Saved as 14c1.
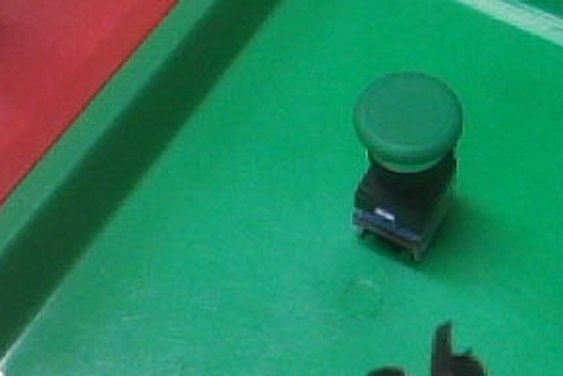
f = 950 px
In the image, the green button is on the right.
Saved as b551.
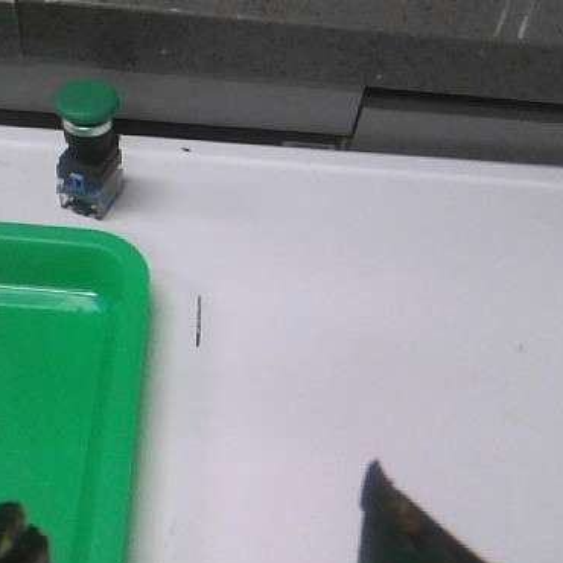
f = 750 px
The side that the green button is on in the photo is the left.
